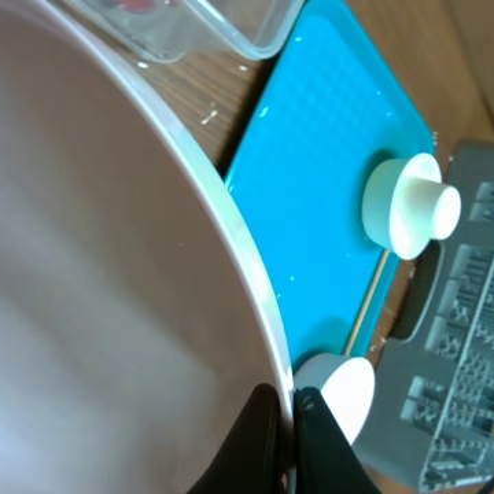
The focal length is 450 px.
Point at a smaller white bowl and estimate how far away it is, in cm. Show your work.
Position in the image: (412, 205)
Endpoints: (378, 165), (431, 239)
Size in the image = √((431 − 378)² + (239 − 165)²) = 91 px
Physical size ≈ 9.9 cm
Distance = focal length × physical size / size in the image = 450 × 9.9 / 91 = 49.0 cm
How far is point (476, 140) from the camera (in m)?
0.721
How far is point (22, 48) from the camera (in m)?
0.094
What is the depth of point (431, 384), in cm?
57.6
